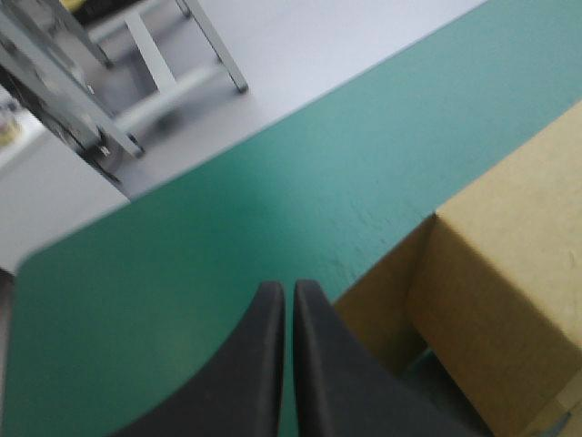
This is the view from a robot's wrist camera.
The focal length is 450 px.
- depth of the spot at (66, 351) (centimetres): 51.5
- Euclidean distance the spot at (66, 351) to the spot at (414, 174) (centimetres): 44.0
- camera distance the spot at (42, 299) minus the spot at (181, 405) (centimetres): 50.8
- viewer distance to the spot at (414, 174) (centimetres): 50.2
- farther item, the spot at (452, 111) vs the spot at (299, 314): spot at (452, 111)
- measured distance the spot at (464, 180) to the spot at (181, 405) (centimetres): 46.1
